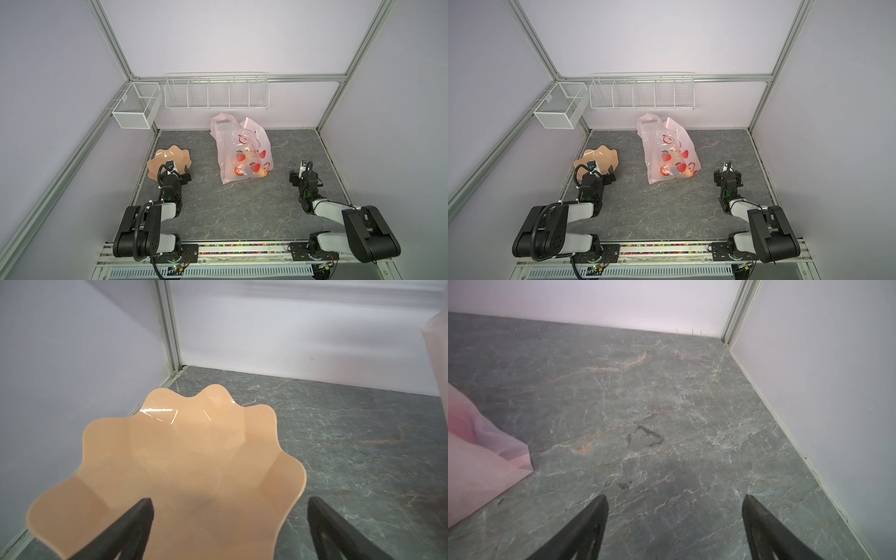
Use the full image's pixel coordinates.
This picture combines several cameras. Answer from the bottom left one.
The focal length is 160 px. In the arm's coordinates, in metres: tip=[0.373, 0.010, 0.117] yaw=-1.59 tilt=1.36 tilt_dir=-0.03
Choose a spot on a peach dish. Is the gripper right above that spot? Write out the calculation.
Peach dish: at (194, 449)
Spot straight below the gripper: (223, 555)
Error right in the image ~ -0.046 m
Error up in the image ~ 0.120 m
Image right, in the arm's axes = (cos(yaw), sin(yaw)) = (cos(-1.59), sin(-1.59)) = (-0.019, -1.000)
Image up, in the arm's axes = (-sin(yaw), cos(yaw)) = (1.000, -0.019)
Move = error right * image right + error up * image up = -0.046 * (-0.019, -1.000) + 0.120 * (1.000, -0.019) = (0.121, 0.044) m
Target = tip + move = (0.373, 0.010) + (0.121, 0.044) = (0.494, 0.054) m
Length of the move = sqrt(0.121**2 + 0.044**2) = 0.129 m
Lined up (within 0.02 m)? 0.129 >= 0.02, so no
